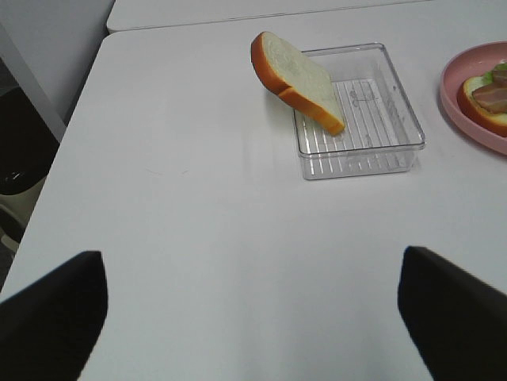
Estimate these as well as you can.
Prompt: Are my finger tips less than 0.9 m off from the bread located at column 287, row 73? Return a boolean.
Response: true

